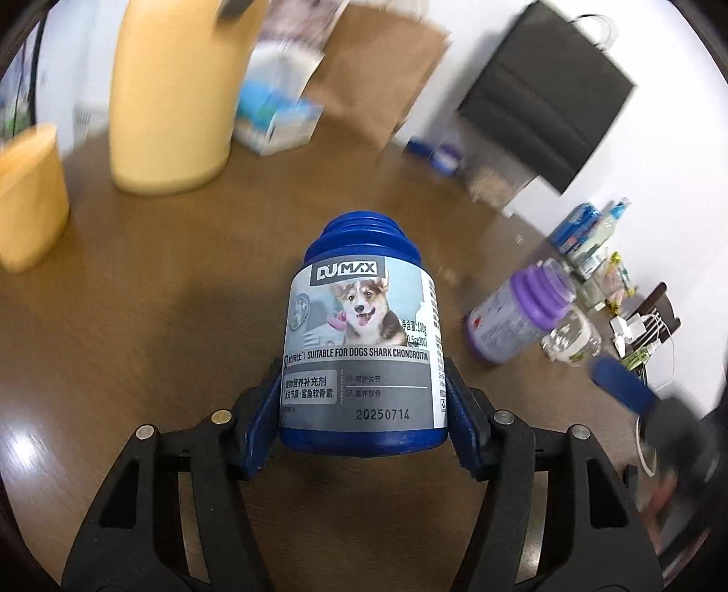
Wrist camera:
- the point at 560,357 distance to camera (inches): 11.1
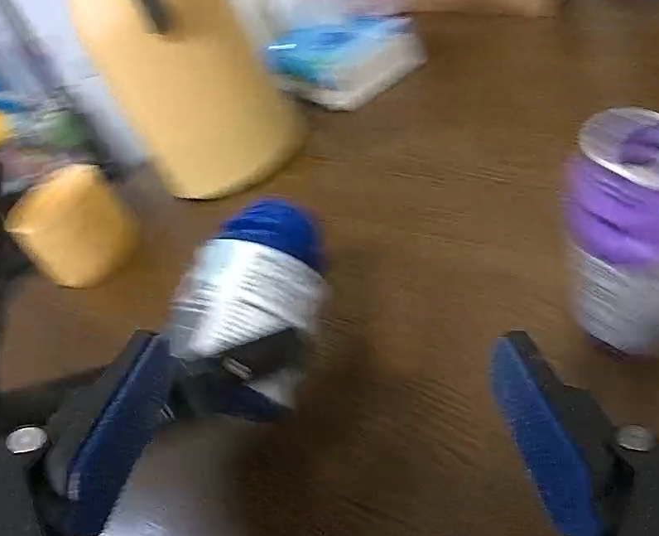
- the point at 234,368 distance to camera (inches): 7.7
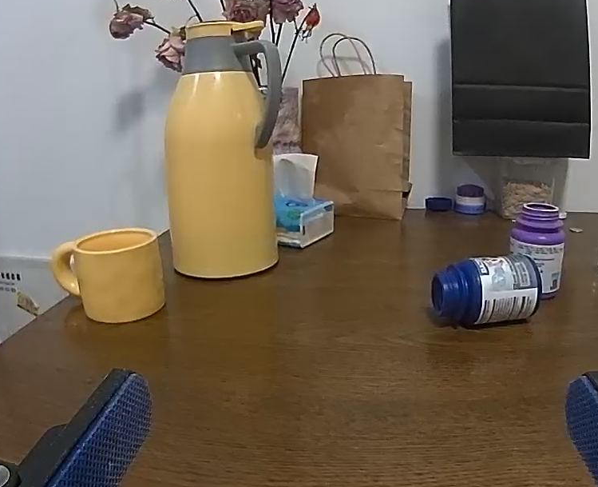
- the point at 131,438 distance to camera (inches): 4.0
